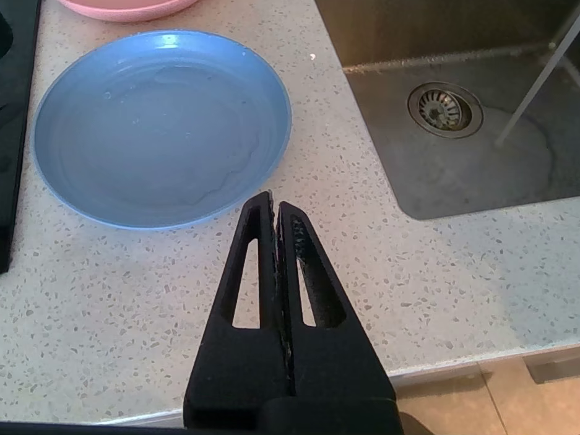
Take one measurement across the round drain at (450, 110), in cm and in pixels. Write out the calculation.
Real size ≈ 11.8 cm
Opposite edges: (408, 99), (482, 120)
Apparent size = sqrt((482 - 408)^2 + (120 - 99)^2) = 77 px
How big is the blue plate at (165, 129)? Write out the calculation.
Real size ≈ 21.1 cm
Opposite edges: (32, 129), (290, 129)
Apparent size = 290 - 32 = 258 px
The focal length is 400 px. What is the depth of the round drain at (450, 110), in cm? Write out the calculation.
Depth = focal length * real size / apparent size = 400 * 11.8 / 77 = 61.3 cm
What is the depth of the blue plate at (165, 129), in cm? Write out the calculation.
Depth = focal length * real size / apparent size = 400 * 21.1 / 258 = 32.7 cm
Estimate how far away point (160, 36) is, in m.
0.387
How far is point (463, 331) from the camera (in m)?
0.270
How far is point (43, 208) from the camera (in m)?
0.324
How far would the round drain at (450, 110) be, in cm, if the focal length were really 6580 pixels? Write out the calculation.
Depth = focal length * real size / apparent size = 6580 * 11.8 / 77 = 1008.4 cm
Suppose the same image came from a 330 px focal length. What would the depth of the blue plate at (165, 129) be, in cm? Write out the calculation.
Depth = focal length * real size / apparent size = 330 * 21.1 / 258 = 27.0 cm
